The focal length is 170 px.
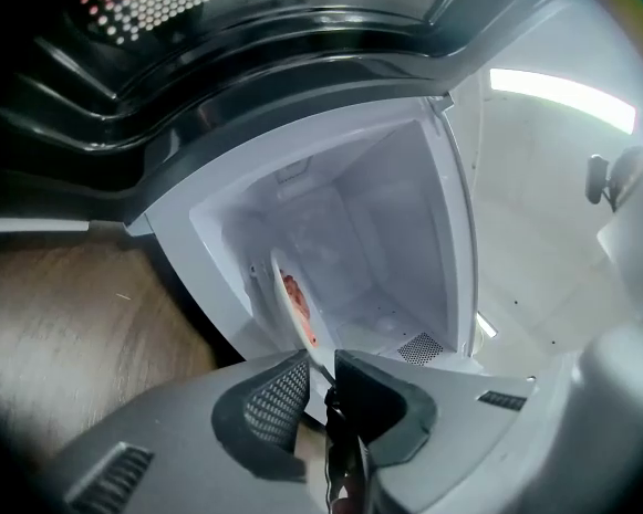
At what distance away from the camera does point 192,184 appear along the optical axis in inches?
3.01

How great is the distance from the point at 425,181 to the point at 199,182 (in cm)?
16.2

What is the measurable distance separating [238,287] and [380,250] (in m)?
0.279

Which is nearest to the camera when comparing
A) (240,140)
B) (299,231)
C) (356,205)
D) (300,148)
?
(240,140)

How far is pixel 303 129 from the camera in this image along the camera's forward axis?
82mm

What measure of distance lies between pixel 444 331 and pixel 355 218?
25.1 cm

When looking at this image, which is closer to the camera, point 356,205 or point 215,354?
point 215,354

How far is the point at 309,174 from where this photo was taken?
0.268 m

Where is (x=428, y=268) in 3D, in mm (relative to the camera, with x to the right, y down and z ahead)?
(124, 12, 172)

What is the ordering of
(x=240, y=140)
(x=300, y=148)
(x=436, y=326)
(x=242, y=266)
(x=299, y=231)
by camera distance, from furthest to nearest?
(x=299, y=231), (x=436, y=326), (x=242, y=266), (x=300, y=148), (x=240, y=140)

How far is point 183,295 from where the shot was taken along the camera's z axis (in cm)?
10.5

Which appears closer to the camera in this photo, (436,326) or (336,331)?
(436,326)

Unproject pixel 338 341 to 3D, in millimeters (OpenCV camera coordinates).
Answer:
(31, 159, 293)

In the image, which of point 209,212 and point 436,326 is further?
point 436,326

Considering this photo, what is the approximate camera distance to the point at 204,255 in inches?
3.56

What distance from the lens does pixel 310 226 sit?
1.135 feet

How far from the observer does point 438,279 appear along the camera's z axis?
16.1cm

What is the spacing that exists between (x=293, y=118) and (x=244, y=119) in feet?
0.085

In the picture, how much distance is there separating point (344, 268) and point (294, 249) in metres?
0.121

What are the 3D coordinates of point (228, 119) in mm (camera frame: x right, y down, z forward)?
(-38, -56, 52)

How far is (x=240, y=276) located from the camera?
119mm

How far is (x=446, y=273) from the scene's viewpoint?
0.145 m

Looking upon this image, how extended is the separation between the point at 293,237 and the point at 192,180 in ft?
0.891
